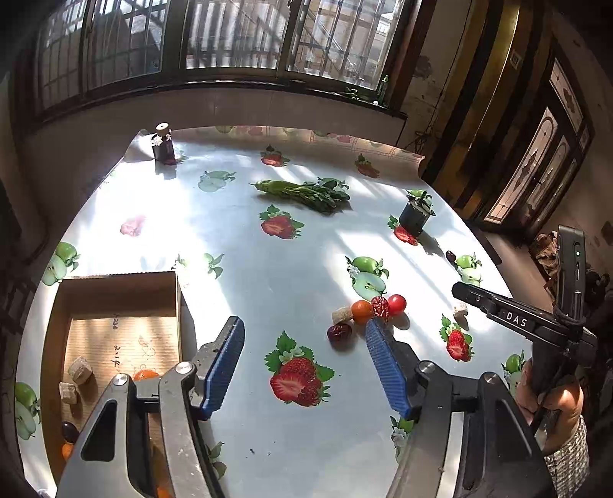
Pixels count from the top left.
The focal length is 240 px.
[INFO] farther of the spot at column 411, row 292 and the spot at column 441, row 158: spot at column 441, row 158
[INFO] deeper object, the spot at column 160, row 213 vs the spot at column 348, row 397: spot at column 160, row 213
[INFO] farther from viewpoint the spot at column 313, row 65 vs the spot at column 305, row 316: spot at column 313, row 65
